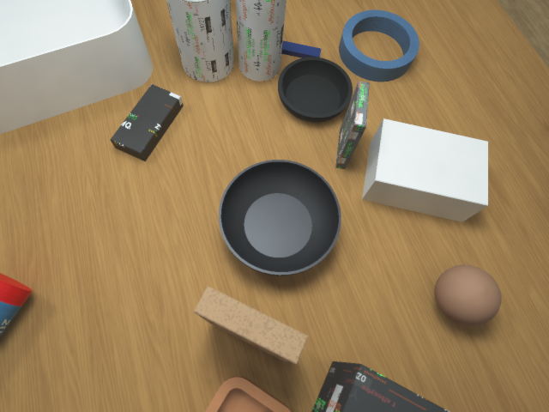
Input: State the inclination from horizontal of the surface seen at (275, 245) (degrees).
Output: 0°
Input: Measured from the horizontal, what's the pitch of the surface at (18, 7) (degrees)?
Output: 0°
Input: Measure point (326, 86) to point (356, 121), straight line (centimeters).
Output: 14.2 cm
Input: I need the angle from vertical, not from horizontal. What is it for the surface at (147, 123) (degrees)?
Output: 90°
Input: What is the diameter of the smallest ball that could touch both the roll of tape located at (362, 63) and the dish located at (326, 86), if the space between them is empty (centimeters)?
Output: 2.3 cm
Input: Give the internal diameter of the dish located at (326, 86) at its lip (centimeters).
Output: 8.1 cm
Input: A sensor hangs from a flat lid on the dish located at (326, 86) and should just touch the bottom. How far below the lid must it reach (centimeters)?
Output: 1.9 cm
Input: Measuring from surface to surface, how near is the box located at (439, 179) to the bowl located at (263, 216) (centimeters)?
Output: 4.0 cm
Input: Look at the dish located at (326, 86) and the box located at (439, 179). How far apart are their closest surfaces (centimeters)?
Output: 4.7 cm
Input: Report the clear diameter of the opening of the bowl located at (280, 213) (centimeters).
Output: 11.6 cm
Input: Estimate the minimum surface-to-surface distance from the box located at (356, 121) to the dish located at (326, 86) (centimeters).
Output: 1.1 cm
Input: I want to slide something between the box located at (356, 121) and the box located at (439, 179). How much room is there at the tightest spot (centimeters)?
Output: 2.4 cm
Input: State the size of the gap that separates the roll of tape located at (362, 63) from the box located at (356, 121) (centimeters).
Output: 8.6 cm
